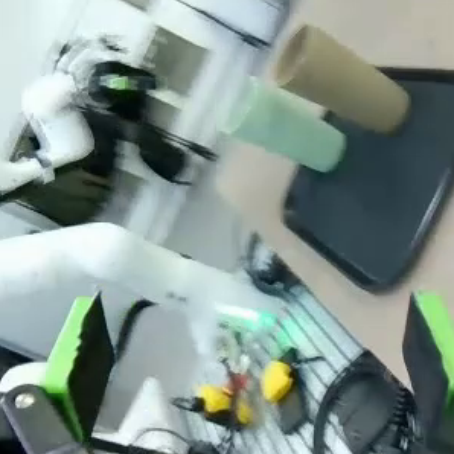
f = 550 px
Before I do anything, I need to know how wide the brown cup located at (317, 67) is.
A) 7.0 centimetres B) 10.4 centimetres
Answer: A) 7.0 centimetres
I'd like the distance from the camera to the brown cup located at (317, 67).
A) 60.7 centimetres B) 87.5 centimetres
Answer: A) 60.7 centimetres
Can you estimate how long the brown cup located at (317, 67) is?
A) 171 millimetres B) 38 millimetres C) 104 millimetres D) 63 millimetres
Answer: A) 171 millimetres
